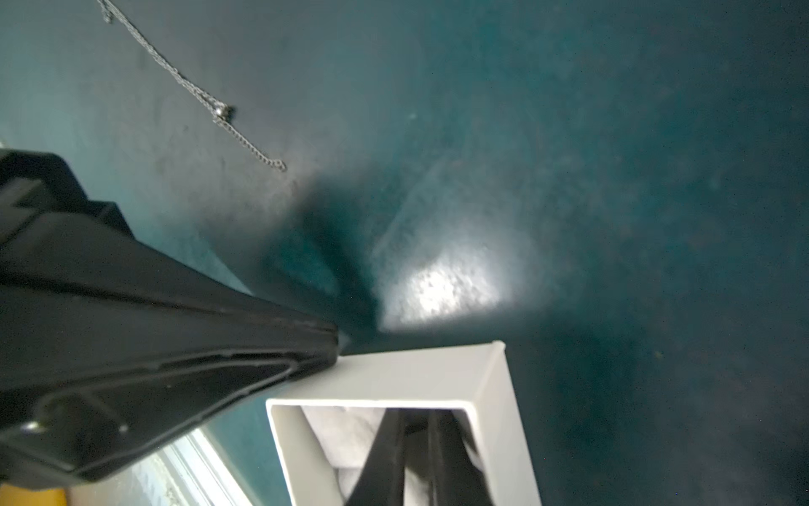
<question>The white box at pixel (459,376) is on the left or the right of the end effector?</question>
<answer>right</answer>
